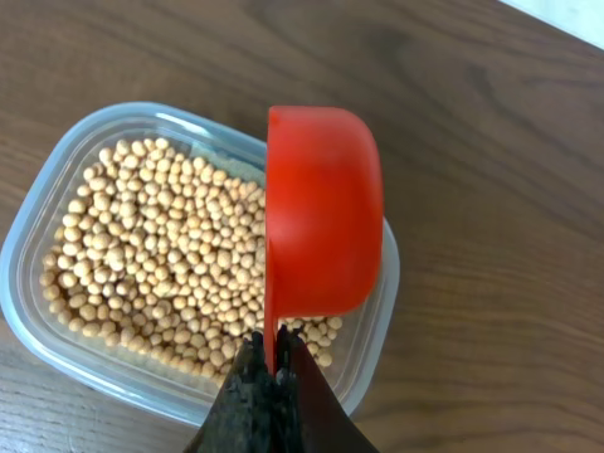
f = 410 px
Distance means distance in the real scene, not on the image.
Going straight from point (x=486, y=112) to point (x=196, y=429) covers 29.5 centimetres.
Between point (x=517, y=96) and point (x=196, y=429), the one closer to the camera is point (x=196, y=429).
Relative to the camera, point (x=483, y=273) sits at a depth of 29.5 centimetres.
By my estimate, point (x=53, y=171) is 15.4 centimetres from the camera.
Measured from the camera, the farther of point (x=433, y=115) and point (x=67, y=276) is point (x=433, y=115).
